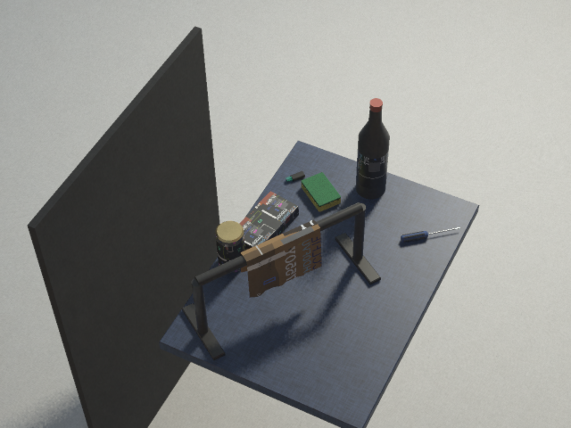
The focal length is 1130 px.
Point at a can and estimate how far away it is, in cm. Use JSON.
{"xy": [229, 242], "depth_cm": 258.8}
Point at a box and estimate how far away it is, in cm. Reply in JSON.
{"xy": [268, 219], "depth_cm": 273.8}
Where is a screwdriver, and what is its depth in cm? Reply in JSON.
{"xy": [418, 235], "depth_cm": 272.2}
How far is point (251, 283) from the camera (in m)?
2.504
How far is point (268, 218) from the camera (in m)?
2.741
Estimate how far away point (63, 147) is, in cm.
424.8
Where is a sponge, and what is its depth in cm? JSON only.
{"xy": [320, 192], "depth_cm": 280.6}
